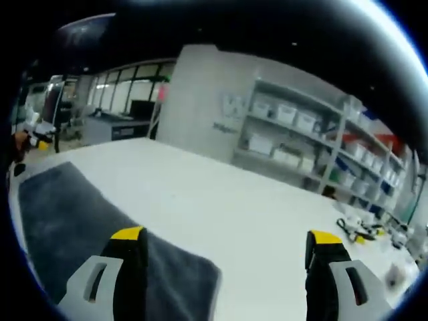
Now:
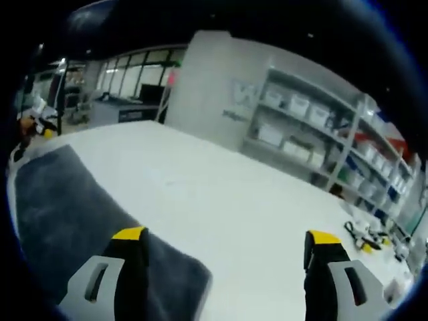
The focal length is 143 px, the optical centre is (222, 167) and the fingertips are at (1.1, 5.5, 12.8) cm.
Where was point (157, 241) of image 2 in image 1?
[169, 246]
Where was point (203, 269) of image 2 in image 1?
[214, 268]
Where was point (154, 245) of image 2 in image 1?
[166, 248]
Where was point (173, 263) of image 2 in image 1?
[187, 263]
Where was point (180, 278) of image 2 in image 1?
[195, 276]
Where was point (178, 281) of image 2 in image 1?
[193, 279]
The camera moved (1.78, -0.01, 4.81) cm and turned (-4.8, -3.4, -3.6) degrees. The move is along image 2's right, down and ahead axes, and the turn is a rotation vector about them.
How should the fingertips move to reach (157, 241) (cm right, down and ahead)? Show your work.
Same point in image 1: (169, 246)
Lens distortion: too large to triangulate
Estimated depth ≈ 21.4 cm
Right of the camera ≈ -11.9 cm
Down from the camera ≈ 13.6 cm
From the fingertips = (right, down, depth) - fingertips = (-11.9, 13.6, 21.4) - (1.1, 5.5, 12.8) = (-13.0, 8.1, 8.6) cm
Between the fingers? no
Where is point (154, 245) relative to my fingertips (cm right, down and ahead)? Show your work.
Same point in image 1: (166, 248)
Lens distortion: too large to triangulate
Estimated depth ≈ 20.5 cm
Right of the camera ≈ -12.1 cm
Down from the camera ≈ 13.9 cm
From the fingertips = (right, down, depth) - fingertips = (-12.1, 13.9, 20.5) - (1.1, 5.5, 12.8) = (-13.2, 8.4, 7.7) cm
Between the fingers? no
